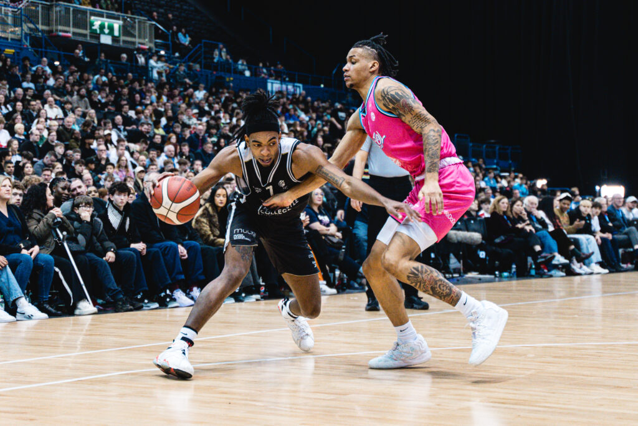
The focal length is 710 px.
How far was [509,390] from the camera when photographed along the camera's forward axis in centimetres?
355

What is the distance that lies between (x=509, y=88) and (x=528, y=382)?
73.2 ft

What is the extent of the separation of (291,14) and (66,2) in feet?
33.7

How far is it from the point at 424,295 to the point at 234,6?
22562 mm

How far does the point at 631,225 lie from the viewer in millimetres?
15062

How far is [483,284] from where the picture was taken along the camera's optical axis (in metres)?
10.9

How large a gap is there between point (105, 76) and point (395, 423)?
1758 centimetres

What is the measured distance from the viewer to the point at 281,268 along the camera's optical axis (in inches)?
190

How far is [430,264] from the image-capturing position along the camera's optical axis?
11000 mm

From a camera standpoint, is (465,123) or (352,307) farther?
(465,123)

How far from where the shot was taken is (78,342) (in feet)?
18.1

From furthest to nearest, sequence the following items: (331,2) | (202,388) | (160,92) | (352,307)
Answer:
(331,2)
(160,92)
(352,307)
(202,388)

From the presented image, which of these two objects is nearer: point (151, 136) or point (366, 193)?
point (366, 193)

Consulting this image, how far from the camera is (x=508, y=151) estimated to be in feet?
82.1

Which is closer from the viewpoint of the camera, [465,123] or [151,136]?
[151,136]

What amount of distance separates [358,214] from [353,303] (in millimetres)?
1554

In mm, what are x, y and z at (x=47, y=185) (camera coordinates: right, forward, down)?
(-3121, 8156, -315)

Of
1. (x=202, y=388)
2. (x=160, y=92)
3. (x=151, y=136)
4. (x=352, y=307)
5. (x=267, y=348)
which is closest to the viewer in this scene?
(x=202, y=388)

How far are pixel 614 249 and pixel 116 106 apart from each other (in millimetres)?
11582

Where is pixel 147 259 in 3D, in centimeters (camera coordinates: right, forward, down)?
(-203, 838, 55)

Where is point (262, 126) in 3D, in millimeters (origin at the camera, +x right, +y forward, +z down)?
(-340, 4281, -523)

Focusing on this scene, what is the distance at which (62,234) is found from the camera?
7719 mm

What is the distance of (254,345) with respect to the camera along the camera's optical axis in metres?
5.25
